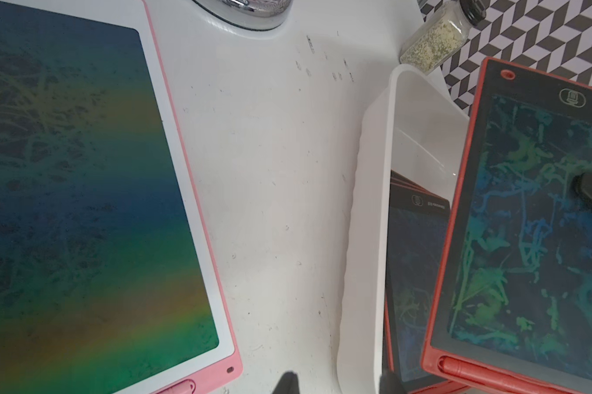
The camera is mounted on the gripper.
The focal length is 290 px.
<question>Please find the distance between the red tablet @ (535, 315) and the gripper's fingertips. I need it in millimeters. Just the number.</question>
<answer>161</answer>
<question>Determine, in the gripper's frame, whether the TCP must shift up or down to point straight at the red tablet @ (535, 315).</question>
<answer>down</answer>
